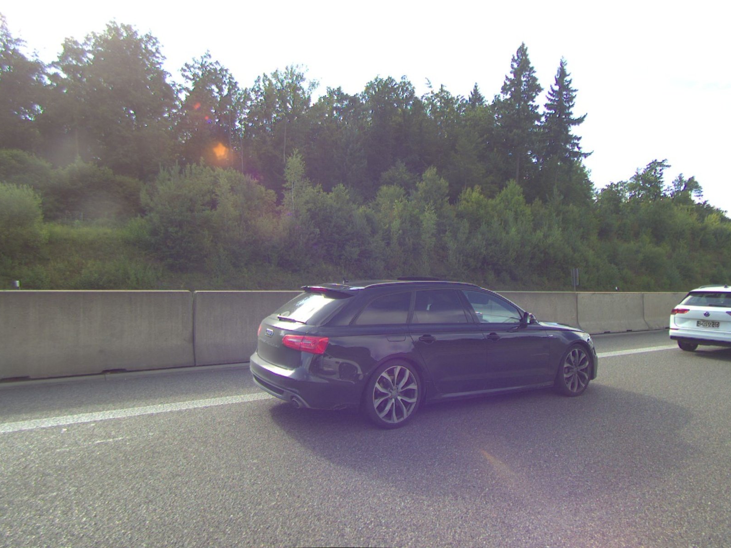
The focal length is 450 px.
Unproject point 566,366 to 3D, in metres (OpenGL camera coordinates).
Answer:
(2.62, -1.16, -6.00)

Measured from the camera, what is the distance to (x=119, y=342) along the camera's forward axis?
660cm

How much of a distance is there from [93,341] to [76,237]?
968 inches

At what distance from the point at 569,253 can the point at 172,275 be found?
1631 inches

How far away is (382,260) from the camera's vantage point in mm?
36907

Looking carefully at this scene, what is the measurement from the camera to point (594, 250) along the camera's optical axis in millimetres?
56864

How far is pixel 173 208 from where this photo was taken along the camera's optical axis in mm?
27298

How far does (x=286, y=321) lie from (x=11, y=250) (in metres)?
26.4

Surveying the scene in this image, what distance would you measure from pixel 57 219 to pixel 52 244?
644cm

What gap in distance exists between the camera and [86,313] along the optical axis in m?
6.35

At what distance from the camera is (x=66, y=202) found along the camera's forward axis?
32.5m

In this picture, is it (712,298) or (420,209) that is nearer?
(712,298)

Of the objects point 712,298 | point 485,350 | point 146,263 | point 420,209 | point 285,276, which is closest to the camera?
point 485,350

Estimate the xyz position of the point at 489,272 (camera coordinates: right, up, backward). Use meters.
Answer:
(11.26, 0.11, -41.74)

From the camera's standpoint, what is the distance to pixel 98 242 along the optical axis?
88.8 ft

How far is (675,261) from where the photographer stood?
214ft

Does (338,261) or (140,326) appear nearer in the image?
(140,326)

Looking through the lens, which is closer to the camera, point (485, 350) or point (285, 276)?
point (485, 350)

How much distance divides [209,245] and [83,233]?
764 centimetres

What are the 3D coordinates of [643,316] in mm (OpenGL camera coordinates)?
(8994, -1336, -15044)

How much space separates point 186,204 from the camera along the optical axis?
30166mm

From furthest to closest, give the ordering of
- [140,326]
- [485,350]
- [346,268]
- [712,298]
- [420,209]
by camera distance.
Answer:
[420,209] → [346,268] → [712,298] → [140,326] → [485,350]

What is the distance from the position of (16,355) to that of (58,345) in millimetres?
502
